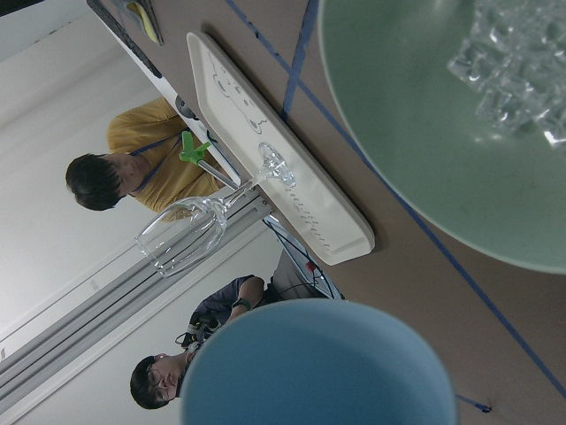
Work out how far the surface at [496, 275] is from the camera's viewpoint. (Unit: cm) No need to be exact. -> About 29 centimetres from the camera.
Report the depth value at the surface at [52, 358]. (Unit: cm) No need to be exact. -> About 62 centimetres from the camera.
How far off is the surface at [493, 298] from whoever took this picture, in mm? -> 314 millimetres from the camera.
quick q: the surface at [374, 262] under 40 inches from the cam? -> yes
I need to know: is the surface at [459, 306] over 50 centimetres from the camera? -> no
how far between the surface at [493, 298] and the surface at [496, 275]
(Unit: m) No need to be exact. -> Close to 0.03 metres.
